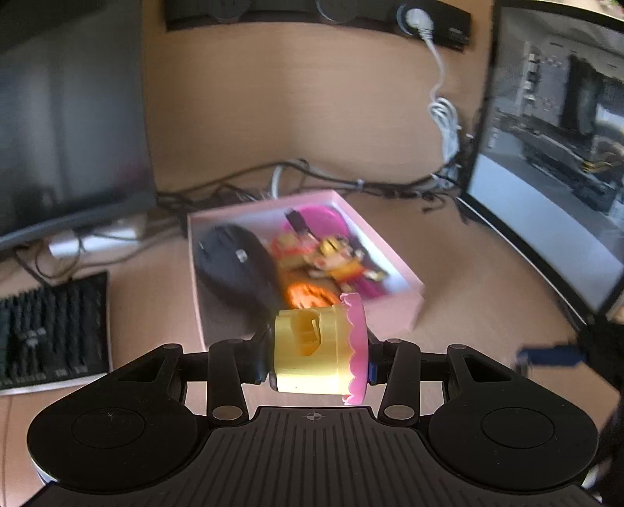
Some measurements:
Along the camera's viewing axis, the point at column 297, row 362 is 10.4 centimetres out.
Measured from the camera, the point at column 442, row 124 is 46.2 centimetres away.
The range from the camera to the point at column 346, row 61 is 37.3 centimetres.
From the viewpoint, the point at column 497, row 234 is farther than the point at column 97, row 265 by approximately 11.1 centimetres.
